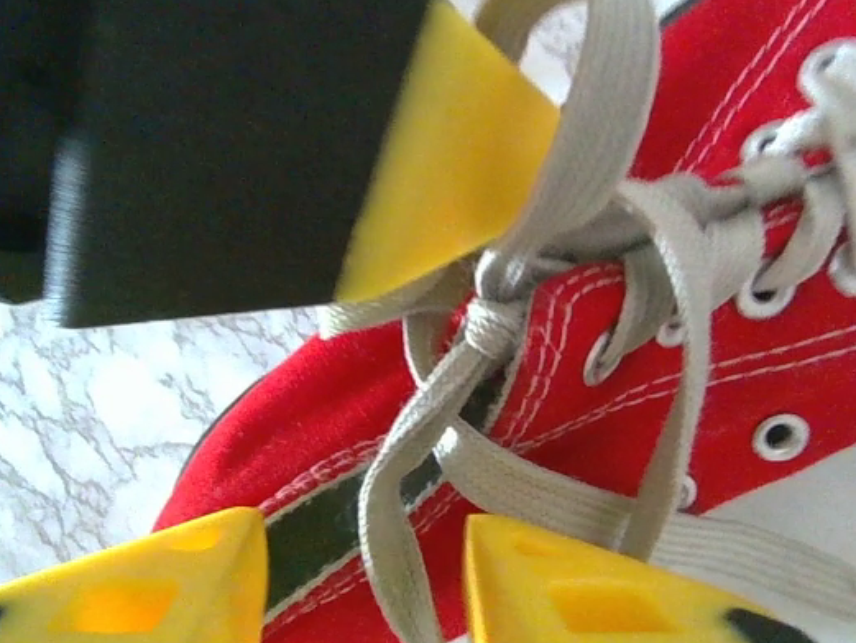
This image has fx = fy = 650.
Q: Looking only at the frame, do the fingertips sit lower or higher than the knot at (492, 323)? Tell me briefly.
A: In the frame, the fingertips appear lower than the knot at (492, 323).
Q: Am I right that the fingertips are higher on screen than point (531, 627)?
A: Yes.
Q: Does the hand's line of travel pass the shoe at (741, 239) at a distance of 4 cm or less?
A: No
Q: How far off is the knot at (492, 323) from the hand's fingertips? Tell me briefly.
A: 3.7 cm from the fingertips.
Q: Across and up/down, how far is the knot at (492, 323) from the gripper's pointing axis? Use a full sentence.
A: It's 1.7 cm to the right and 3.0 cm up in the gripper's frame.
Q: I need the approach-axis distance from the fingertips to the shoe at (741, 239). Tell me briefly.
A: About 1.9 cm.
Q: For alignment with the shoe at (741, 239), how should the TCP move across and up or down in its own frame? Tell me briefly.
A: Move 5.4 cm to the right and 4.0 cm up.
